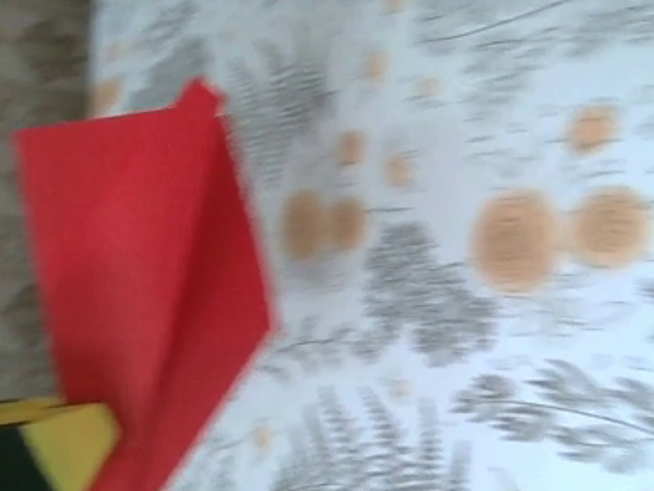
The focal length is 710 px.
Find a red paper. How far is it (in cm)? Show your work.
Pixel: (154, 298)
Opposite edges: (111, 118), (189, 445)
Size in the image = √((189 - 111)² + (445 - 118)²) = 336 px
Physical size ≈ 13.3 cm
Distance = focal length × physical size / size in the image = 710 × 13.3 / 336 = 28.1 cm
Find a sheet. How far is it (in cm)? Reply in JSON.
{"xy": [559, 91], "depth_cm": 27.2}
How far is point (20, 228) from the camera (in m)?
0.743
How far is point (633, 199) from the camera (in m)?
0.247
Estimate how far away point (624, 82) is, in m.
0.251
